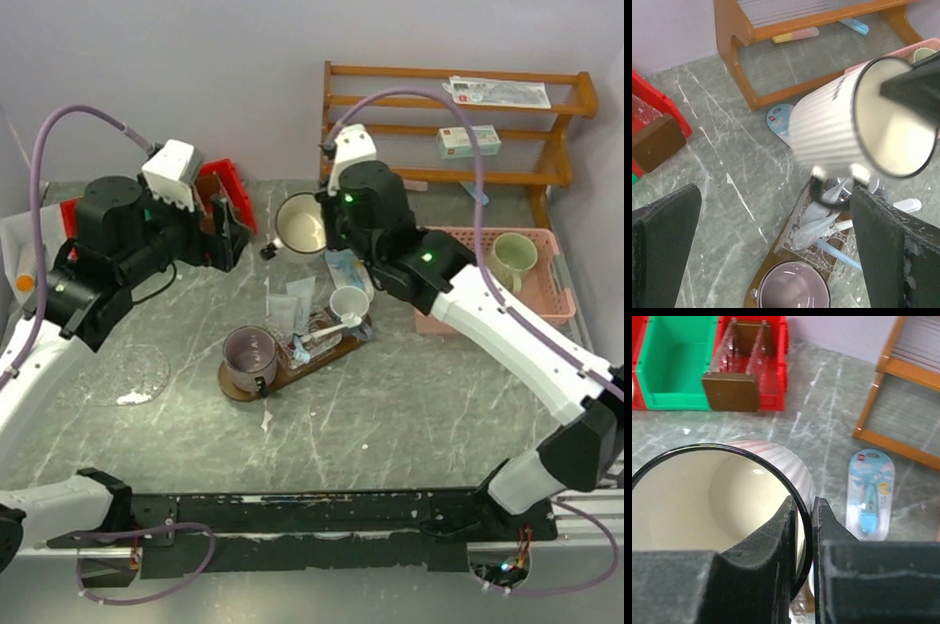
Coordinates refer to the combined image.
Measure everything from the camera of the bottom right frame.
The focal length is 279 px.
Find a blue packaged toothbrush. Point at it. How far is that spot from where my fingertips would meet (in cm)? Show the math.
Where the fingertips would meet: at (808, 503), depth ≈ 14.9 cm
Blue packaged toothbrush: at (871, 492), depth ≈ 46.0 cm
Forward = object depth − fingertip depth = 46.0 − 14.9 = 31.1 cm
Right of the fingertips ≈ 9.1 cm
Down from the fingertips ≈ 2.1 cm
Straight-line distance = √(forward² + right² + down²) = √(31.1² + 9.1² + 2.1²) = 32.5 cm
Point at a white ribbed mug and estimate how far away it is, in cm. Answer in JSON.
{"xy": [703, 502], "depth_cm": 16.3}
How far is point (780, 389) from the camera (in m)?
0.469
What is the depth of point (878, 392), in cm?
53.8
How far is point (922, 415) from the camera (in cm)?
52.4
